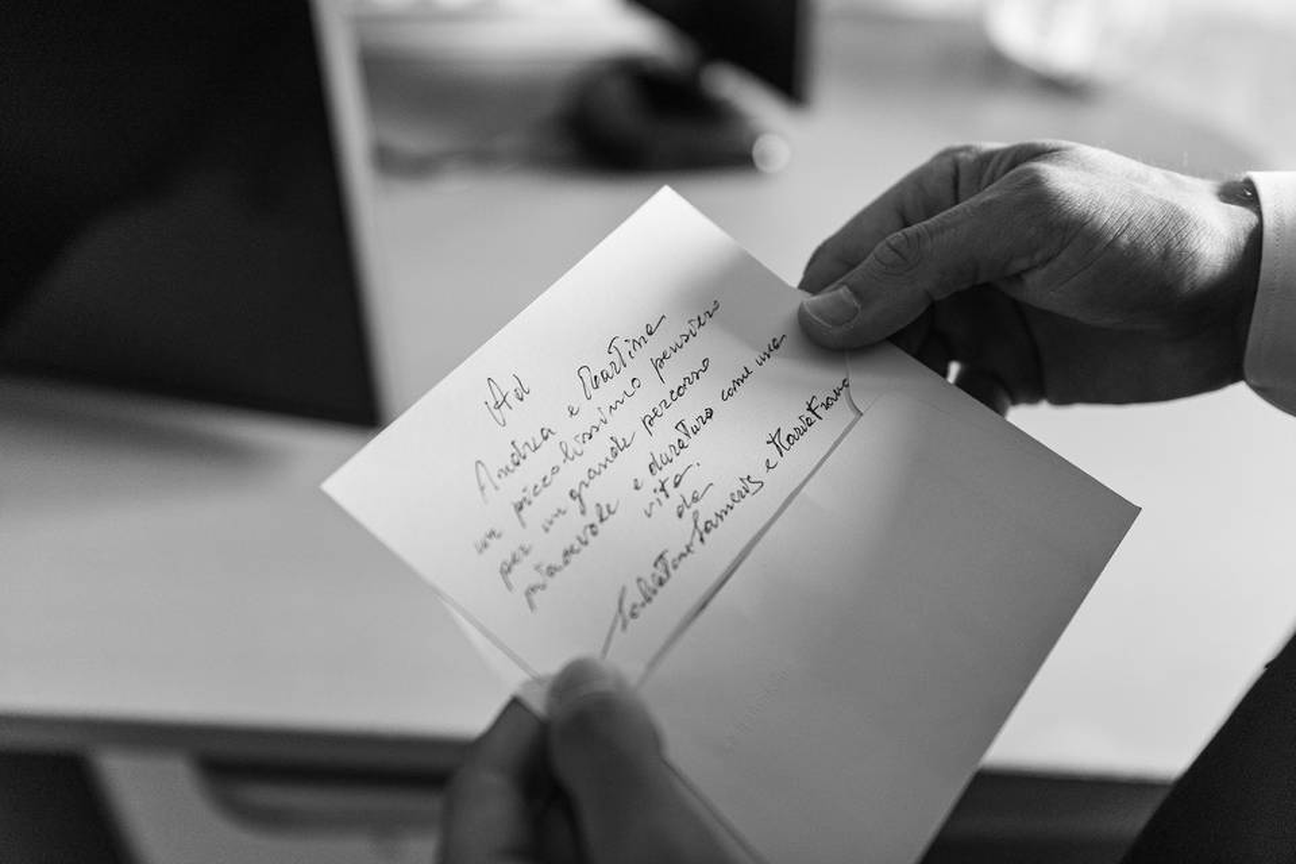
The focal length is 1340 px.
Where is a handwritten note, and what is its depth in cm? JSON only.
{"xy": [608, 448], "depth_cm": 32.9}
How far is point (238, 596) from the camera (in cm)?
45.1
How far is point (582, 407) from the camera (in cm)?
33.1
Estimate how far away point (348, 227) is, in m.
0.468
